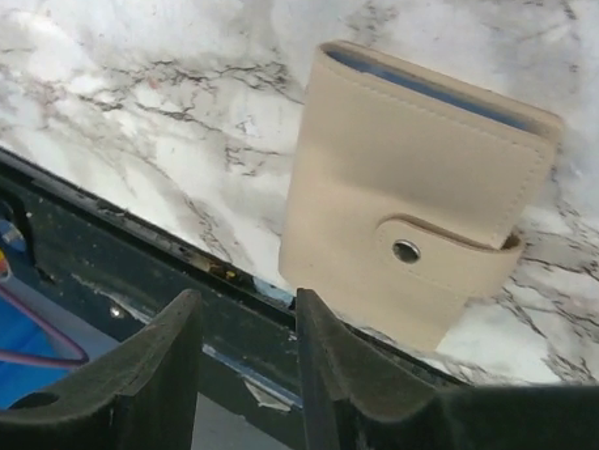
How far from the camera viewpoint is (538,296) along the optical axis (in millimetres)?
188

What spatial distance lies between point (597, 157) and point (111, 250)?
0.279 metres

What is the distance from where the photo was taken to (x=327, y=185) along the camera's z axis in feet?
0.627

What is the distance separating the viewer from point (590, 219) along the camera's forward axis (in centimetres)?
16.2

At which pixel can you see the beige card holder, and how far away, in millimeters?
[410,209], 178 millimeters

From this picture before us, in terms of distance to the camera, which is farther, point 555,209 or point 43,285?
point 43,285

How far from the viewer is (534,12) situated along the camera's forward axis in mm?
138

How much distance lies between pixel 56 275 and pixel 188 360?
0.332 metres

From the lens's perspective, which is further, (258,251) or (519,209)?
(258,251)

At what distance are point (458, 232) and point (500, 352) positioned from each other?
0.069m

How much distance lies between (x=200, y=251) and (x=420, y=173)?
169 millimetres

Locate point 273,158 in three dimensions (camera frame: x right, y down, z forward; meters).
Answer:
(-0.011, -0.027, 0.212)

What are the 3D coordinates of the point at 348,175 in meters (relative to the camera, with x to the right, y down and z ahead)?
(0.017, -0.017, 0.183)

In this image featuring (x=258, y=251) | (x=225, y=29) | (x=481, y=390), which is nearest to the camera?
(x=481, y=390)

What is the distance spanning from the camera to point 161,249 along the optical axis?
0.316 meters

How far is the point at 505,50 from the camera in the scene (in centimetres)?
14.6

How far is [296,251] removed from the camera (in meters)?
0.218

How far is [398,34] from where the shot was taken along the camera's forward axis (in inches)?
6.23
